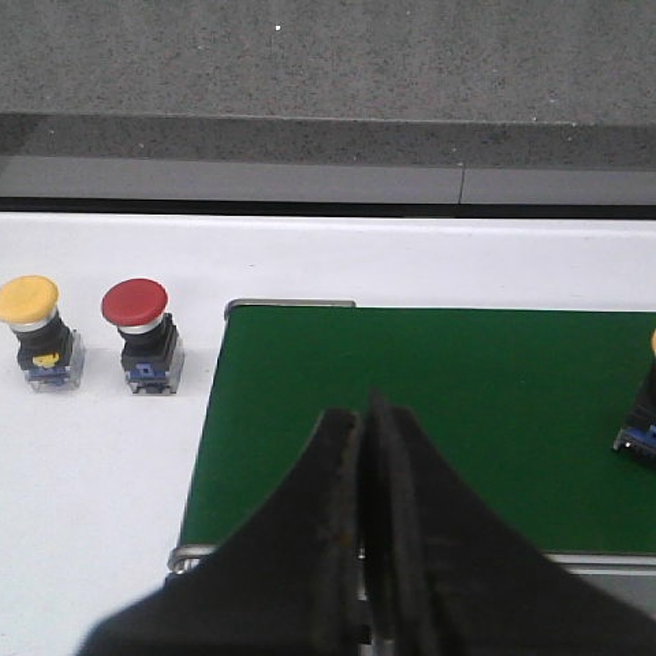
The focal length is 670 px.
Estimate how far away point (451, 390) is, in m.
0.366
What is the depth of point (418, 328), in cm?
39.6
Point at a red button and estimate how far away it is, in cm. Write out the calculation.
Location: (135, 301)
Edge pixels: (103, 302), (166, 302)
Size in the image = 166 − 103 = 63 px
Physical size ≈ 3.7 cm
Distance from the camera = focal length × physical size / size in the image = 670 × 3.7 / 63 = 39.3 cm
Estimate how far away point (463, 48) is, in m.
0.583
